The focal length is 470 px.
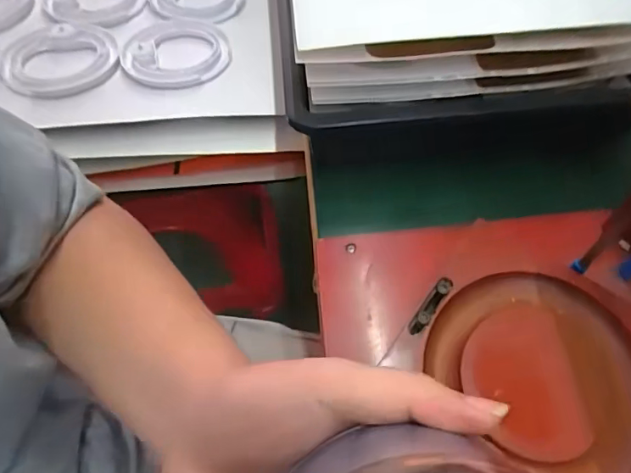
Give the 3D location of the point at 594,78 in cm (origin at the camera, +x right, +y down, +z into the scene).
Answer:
(25.0, -14.2, 38.1)

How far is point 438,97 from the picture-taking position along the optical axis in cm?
39.3

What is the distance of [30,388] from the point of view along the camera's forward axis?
31.6 cm

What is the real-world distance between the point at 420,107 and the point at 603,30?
0.510 ft

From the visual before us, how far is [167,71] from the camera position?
24.08 inches

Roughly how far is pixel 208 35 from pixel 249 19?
0.081 meters

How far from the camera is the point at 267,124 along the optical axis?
0.586 m

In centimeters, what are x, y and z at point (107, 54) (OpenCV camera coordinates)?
(-26.1, -23.6, 63.6)

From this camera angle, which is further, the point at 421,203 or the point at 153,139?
the point at 153,139

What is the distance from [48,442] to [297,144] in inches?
14.95

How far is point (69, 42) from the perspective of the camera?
0.641 meters

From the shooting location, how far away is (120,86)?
61.0 cm

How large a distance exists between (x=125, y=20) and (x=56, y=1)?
8.9 cm

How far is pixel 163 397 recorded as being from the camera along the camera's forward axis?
9.01 inches

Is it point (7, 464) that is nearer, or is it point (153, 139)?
point (7, 464)

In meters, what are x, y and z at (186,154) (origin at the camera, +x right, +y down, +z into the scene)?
(-0.154, -0.103, 0.602)

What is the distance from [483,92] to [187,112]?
36.0 cm

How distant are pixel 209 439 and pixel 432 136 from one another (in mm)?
310

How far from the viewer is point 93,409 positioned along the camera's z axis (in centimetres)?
42.6

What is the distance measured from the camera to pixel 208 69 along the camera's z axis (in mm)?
608

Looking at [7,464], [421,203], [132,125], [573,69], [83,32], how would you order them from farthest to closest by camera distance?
[83,32]
[132,125]
[421,203]
[573,69]
[7,464]

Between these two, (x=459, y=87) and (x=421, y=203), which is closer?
(x=459, y=87)

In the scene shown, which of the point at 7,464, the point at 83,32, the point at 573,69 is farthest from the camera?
the point at 83,32
